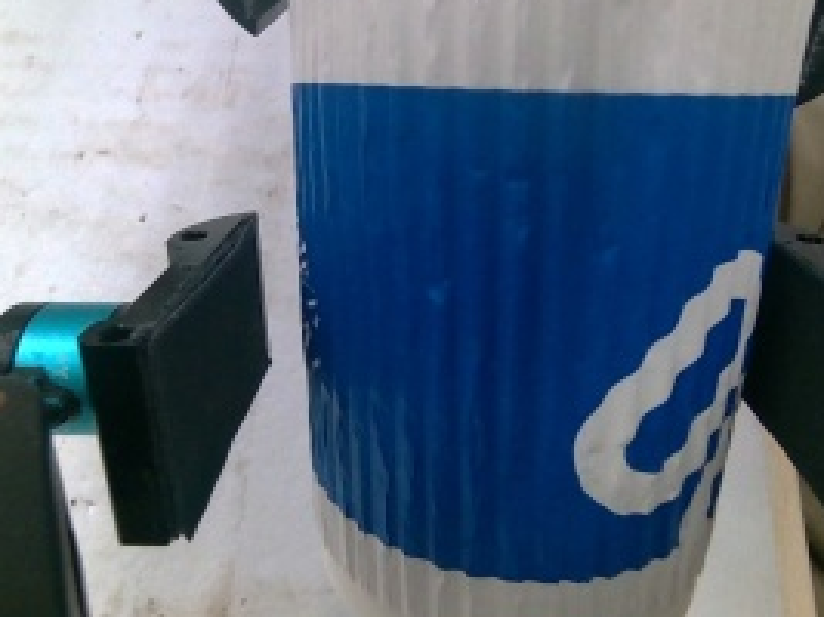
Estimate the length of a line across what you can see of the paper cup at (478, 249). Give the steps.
Actual size ≈ 4.9 cm
Edge pixels: (303, 249), (763, 249)
Size in pixels = 763 - 303 = 460 px
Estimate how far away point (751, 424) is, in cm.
18.8
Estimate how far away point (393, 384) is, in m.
0.067
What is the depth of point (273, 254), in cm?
20.0
